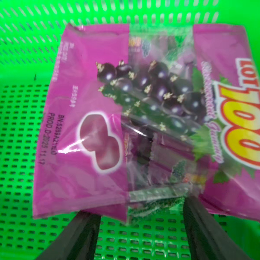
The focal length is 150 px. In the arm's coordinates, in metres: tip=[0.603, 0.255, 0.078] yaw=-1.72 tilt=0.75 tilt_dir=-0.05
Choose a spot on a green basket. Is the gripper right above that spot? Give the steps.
Green basket: at (4, 158)
Going straight down, the gripper lands at: (143, 210)
Offset right in the picture ≈ -0.172 m
Offset up in the picture ≈ 0.036 m
Picture right, in the arm's axes = (cos(yaw), sin(yaw)) = (cos(-1.72), sin(-1.72)) = (-0.149, -0.989)
Picture up, in the arm's axes = (-sin(yaw), cos(yaw)) = (0.989, -0.149)
Move = offset right × picture right + offset up × picture up = -0.172 × (-0.149, -0.989) + 0.036 × (0.989, -0.149) = (0.061, 0.165) m
Target = tip + move = (0.603, 0.255) + (0.061, 0.165) = (0.664, 0.420) m
Distance to move = √(0.061² + 0.165²) = 0.176 m
Lined up (within 0.02 m)? 0.176 ≥ 0.02, so no
